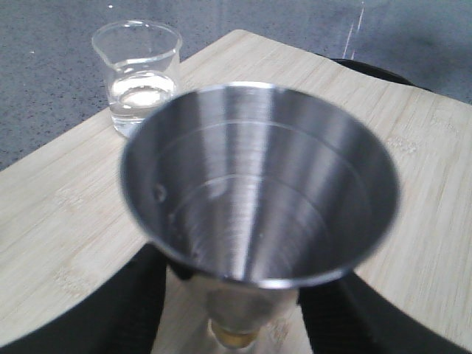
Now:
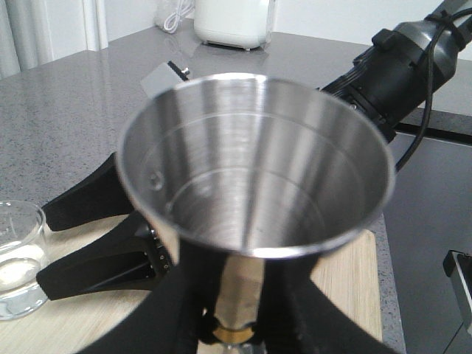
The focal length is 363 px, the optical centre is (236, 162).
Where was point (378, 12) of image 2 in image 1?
out of view
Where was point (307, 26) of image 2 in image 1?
out of view
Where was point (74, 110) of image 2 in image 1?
out of view
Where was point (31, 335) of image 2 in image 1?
hidden
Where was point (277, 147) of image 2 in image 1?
moved
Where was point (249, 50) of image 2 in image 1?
out of view
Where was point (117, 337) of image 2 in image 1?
on the gripper
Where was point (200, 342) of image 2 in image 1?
moved
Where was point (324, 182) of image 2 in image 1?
moved
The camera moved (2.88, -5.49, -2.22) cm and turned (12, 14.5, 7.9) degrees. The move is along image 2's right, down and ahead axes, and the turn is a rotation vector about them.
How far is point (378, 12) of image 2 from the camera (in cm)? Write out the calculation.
Same point in image 1: out of view, so can't triangulate
Depth by eye ≈ 106.1 cm
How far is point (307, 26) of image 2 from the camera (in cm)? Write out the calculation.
Same point in image 1: out of view, so can't triangulate
Depth by eye ≈ 113.4 cm
